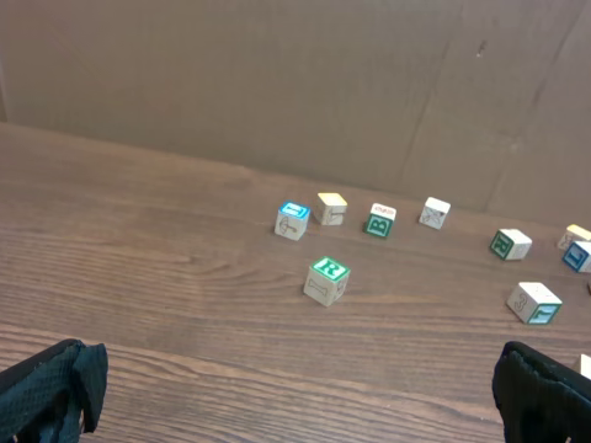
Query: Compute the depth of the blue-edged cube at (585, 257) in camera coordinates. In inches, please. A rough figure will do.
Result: 20 inches, roughly.
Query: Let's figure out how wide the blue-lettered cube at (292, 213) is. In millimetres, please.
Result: My estimate is 35 millimetres.
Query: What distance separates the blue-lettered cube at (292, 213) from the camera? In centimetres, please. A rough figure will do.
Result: It's roughly 45 centimetres from the lens.
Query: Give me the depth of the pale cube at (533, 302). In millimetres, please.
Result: The camera is 391 millimetres from the pale cube at (533, 302).
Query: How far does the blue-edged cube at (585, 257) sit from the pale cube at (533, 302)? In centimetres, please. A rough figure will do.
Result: About 17 centimetres.
